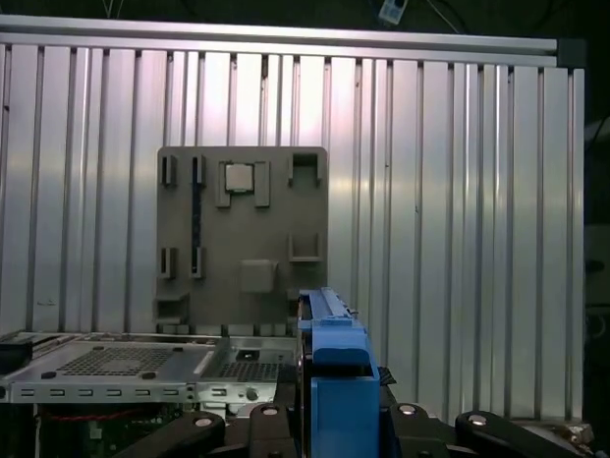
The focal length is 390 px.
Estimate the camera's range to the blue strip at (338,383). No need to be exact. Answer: about 12 cm
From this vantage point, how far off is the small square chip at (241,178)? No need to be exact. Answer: about 47 cm
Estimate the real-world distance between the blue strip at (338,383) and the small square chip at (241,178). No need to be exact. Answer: about 38 cm
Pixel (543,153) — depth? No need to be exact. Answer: about 50 cm
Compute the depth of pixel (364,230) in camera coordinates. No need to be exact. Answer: about 49 cm
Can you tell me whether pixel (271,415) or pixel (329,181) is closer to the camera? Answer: pixel (271,415)
